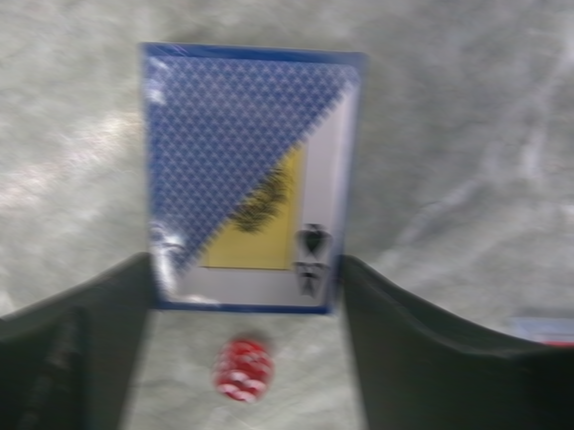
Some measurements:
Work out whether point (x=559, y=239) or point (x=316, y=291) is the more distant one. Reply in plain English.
Given point (x=559, y=239) and point (x=316, y=291), the farther one from the lens is point (x=559, y=239).
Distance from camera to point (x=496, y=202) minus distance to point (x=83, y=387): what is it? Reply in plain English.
With point (x=83, y=387) set to zero depth, point (x=496, y=202) sits at 2.8 in.
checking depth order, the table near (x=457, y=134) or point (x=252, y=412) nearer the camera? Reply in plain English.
Of the table near (x=457, y=134) and point (x=252, y=412), the shallower in depth is the table near (x=457, y=134).
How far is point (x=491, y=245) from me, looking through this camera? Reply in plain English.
The camera is separated from point (x=491, y=245) by 6.5 in.
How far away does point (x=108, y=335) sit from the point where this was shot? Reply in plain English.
The image puts point (x=108, y=335) at a depth of 4.0 in.
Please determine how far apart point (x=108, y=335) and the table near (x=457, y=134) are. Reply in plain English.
A string stretched from point (x=108, y=335) to the table near (x=457, y=134) would measure 5.3 in.
